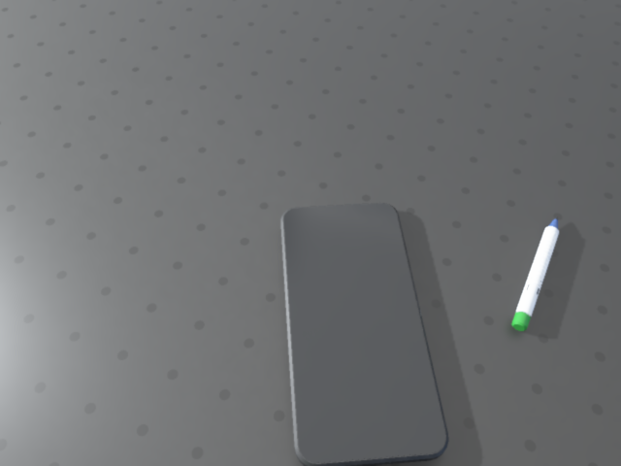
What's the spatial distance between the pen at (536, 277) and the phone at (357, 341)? 11.6 centimetres
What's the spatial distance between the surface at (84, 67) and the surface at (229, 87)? 12.3 centimetres
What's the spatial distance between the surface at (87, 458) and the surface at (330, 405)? 12.2 centimetres
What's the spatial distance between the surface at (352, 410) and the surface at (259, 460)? 5.2 centimetres
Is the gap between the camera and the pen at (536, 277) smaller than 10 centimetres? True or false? false
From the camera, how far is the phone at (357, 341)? 28.6 centimetres
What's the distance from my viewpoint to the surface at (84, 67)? 43.1 centimetres
